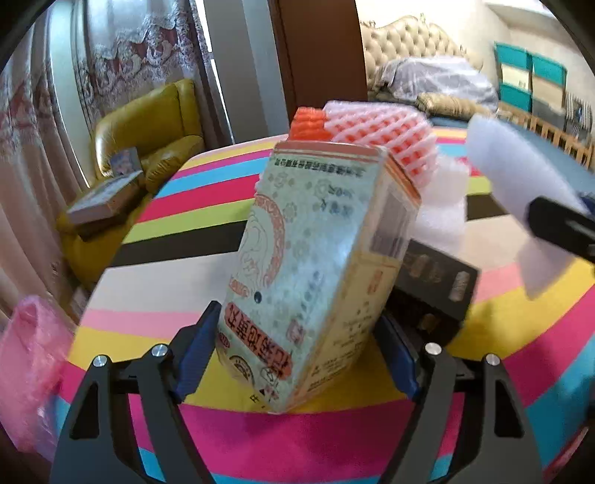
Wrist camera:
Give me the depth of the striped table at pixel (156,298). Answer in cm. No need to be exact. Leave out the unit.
16

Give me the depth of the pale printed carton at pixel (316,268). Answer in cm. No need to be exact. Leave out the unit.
7

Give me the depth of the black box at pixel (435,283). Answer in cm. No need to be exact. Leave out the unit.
9

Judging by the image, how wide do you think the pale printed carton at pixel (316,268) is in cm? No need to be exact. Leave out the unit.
7

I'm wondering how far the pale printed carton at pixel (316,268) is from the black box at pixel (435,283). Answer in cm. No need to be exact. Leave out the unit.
6

